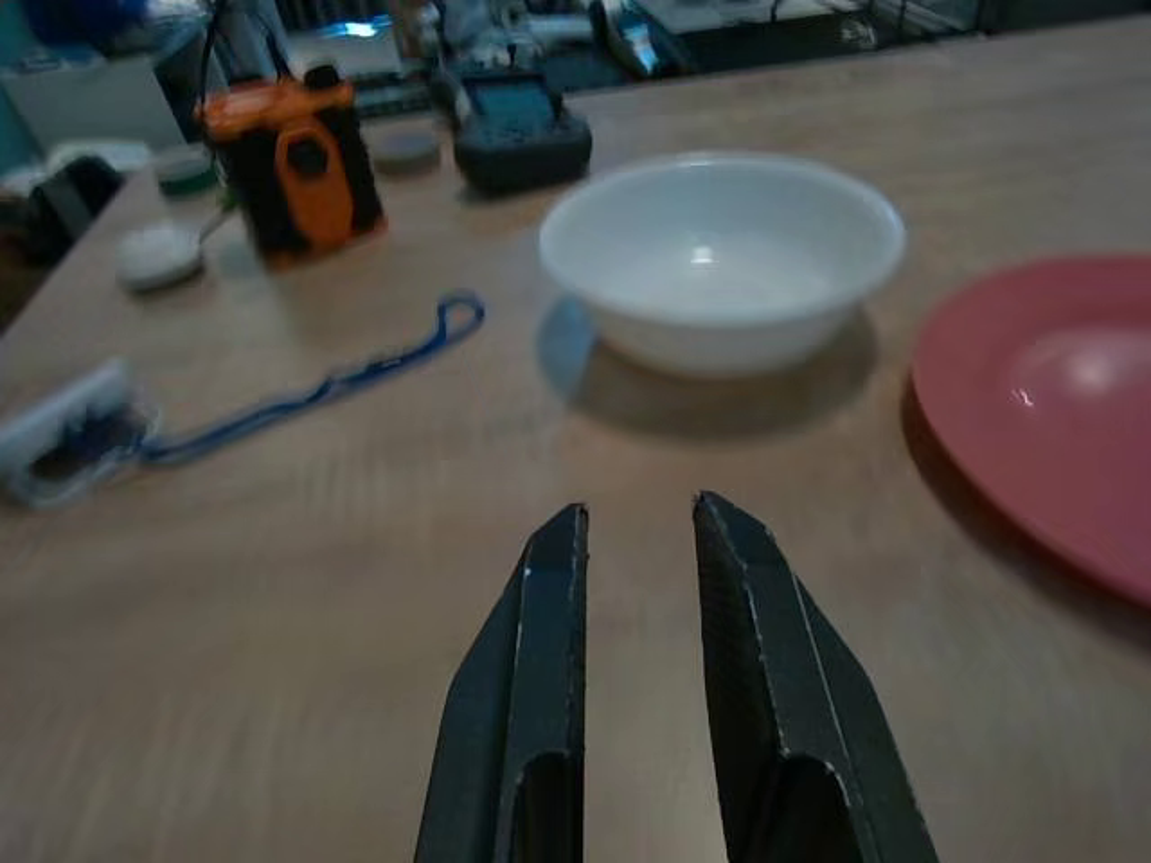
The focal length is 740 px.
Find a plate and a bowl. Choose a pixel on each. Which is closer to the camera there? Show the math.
Plate: at (1054, 405), depth ≈ 28.3 cm
Bowl: at (723, 256), depth ≈ 38.4 cm
Compare the depths: 28.3 < 38.4
Answer: plate
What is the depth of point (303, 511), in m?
0.280
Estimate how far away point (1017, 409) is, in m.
0.280
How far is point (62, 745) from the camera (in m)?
0.212
